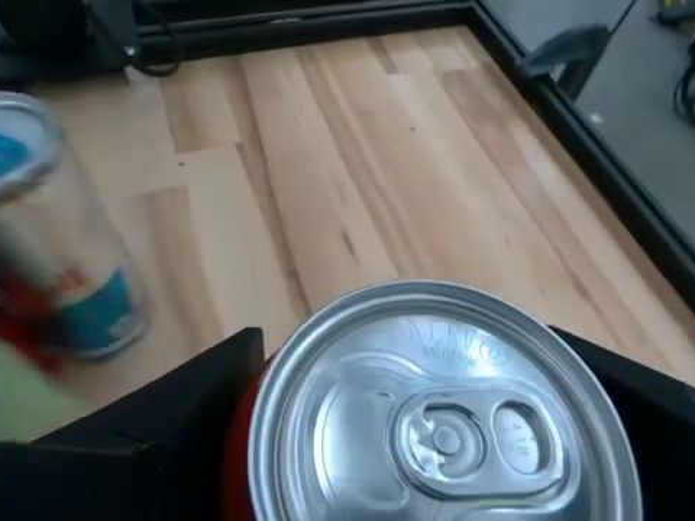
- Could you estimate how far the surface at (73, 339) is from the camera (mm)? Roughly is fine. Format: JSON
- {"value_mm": 223}
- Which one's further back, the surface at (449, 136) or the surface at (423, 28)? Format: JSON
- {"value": "surface at (423, 28)"}
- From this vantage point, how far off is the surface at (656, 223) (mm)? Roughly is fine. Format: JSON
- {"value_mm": 327}
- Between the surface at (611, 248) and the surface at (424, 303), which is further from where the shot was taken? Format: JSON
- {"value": "surface at (611, 248)"}
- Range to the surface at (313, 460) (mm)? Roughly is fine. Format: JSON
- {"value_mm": 66}
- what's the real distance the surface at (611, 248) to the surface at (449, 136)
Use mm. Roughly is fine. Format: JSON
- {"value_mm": 147}
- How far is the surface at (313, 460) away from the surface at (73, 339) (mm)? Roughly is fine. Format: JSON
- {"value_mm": 200}
